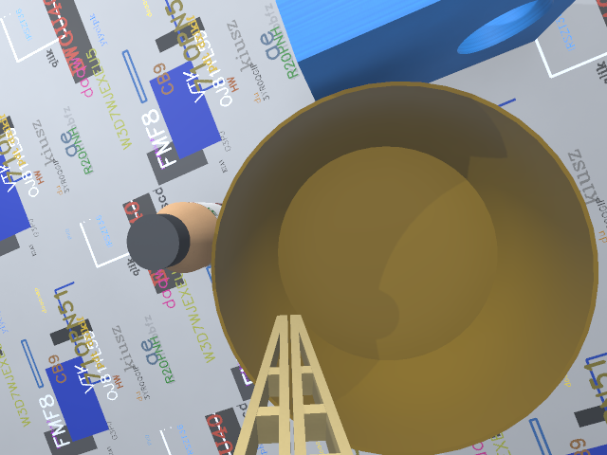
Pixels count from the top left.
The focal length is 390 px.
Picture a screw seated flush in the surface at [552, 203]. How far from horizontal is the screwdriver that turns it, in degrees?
5 deg
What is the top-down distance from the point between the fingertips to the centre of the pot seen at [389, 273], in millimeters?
37 millimetres
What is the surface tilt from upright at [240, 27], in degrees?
90 deg
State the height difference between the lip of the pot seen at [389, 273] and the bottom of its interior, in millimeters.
81 millimetres
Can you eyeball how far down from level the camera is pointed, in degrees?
80 deg
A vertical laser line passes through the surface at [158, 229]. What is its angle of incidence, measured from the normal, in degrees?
0 deg
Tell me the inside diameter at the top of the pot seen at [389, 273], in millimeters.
197 millimetres
